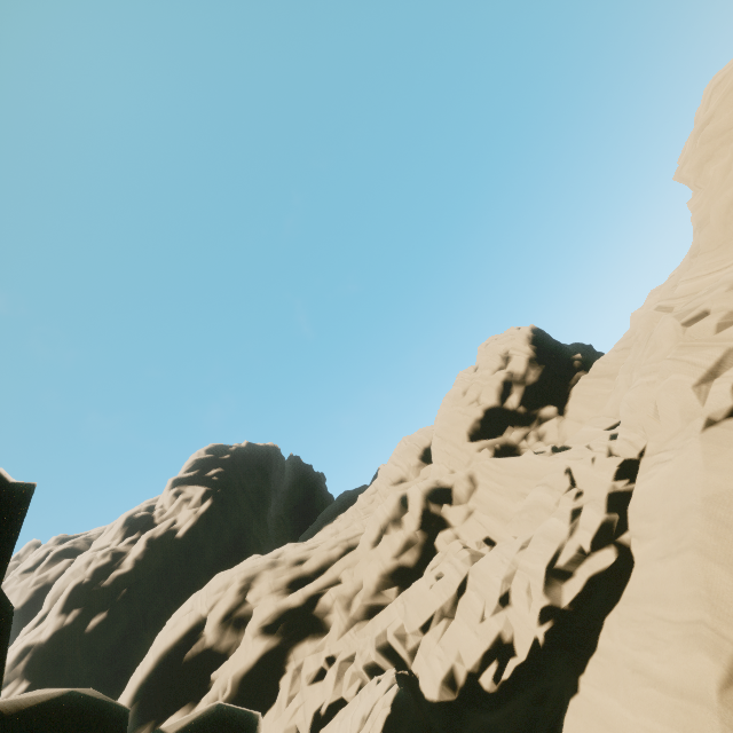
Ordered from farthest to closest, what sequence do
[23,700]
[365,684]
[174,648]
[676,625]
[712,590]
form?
[174,648] → [365,684] → [676,625] → [712,590] → [23,700]

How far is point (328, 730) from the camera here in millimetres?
16062

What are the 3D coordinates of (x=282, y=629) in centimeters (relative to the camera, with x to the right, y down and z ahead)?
(-510, 1592, 2220)

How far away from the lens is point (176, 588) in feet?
130

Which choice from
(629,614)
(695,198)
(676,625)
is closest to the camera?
(676,625)

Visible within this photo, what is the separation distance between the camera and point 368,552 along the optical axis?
24328mm

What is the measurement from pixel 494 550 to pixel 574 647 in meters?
4.79

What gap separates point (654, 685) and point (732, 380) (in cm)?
863

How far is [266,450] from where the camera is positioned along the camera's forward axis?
63.2 meters

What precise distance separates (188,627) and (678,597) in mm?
28826

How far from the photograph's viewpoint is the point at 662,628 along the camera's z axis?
9.40 meters

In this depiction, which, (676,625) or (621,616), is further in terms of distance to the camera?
(621,616)

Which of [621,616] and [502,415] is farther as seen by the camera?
[502,415]

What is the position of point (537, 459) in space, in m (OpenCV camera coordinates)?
(9.09, 4.95, 19.45)

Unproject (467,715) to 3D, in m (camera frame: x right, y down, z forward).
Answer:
(3.77, 12.96, 13.62)

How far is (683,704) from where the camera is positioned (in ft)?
25.8

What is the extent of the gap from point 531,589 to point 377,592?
427 inches

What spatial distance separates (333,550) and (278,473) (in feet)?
140

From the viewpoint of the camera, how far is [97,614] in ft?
121

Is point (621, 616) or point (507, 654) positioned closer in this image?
point (621, 616)

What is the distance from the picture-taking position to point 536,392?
27562mm

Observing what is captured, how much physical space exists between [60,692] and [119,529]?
54000 millimetres

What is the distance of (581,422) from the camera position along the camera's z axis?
76.9ft
